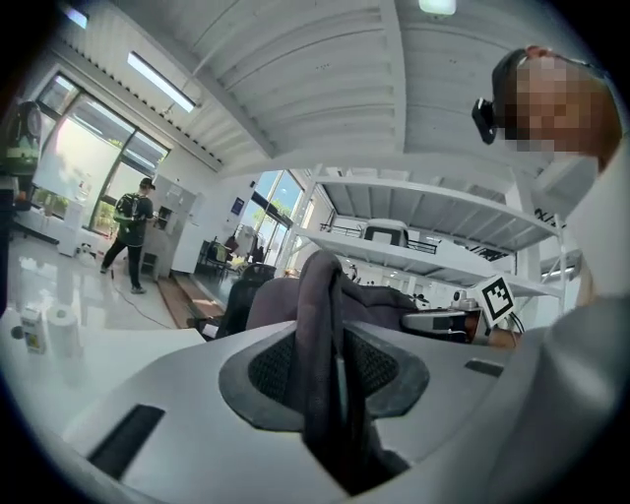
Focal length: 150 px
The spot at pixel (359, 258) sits 135 centimetres from the camera.
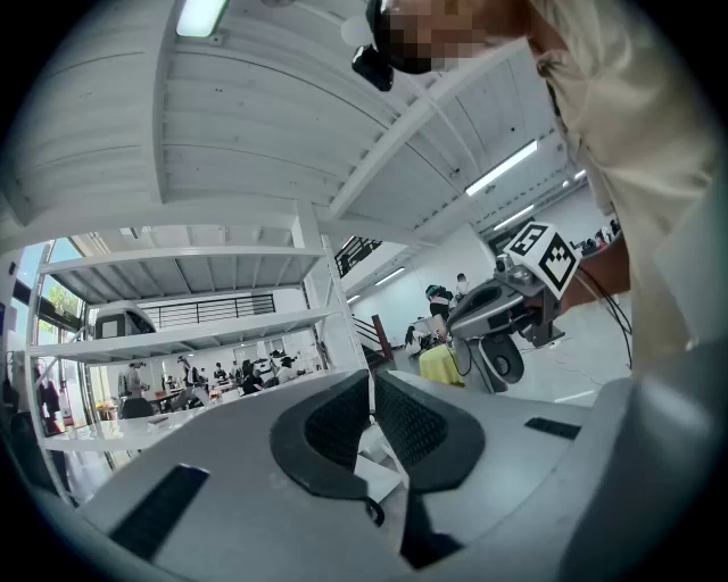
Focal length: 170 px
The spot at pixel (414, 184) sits 236 centimetres from the camera.
